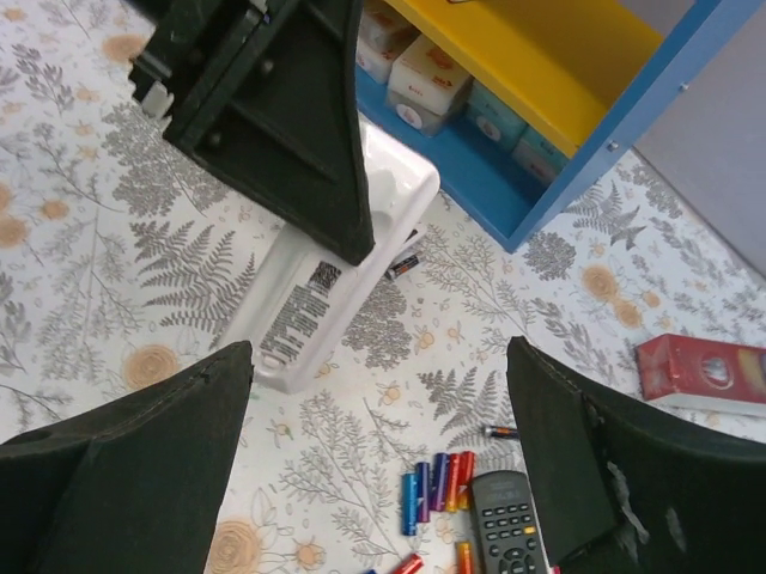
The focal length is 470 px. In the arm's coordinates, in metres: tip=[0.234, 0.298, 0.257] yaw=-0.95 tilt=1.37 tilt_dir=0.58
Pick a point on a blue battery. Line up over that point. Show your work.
Blue battery: at (411, 478)
Spot straight below the gripper: (321, 463)
Gap right in the image ≈ 0.068 m
Gap up in the image ≈ -0.010 m
Image right, in the arm's axes = (cos(yaw), sin(yaw)) = (cos(-0.95), sin(-0.95)) = (0.582, -0.813)
Image up, in the arm's axes = (-sin(yaw), cos(yaw)) = (0.813, 0.582)
Move = gap right · image right + gap up · image up = 0.068 · (0.582, -0.813) + (-0.010) · (0.813, 0.582) = (0.031, -0.061) m
New position = tip + move = (0.234, 0.298) + (0.031, -0.061) = (0.265, 0.237) m
Length of the move = √(0.031² + (-0.061)²) = 0.068 m
Already lined up (within 0.02 m)? 0.068 ≥ 0.02, so no
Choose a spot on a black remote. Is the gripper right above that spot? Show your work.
Black remote: at (500, 496)
Spot straight below the gripper: (321, 463)
Gap right in the image ≈ 0.132 m
Gap up in the image ≈ -0.023 m
Image right, in the arm's axes = (cos(yaw), sin(yaw)) = (cos(-0.95), sin(-0.95)) = (0.582, -0.813)
Image up, in the arm's axes = (-sin(yaw), cos(yaw)) = (0.813, 0.582)
Move = gap right · image right + gap up · image up = 0.132 · (0.582, -0.813) + (-0.023) · (0.813, 0.582) = (0.058, -0.121) m
New position = tip + move = (0.234, 0.298) + (0.058, -0.121) = (0.292, 0.177) m
Length of the move = √(0.058² + (-0.121)²) = 0.134 m
Lined up (within 0.02 m)? 0.134 ≥ 0.02, so no
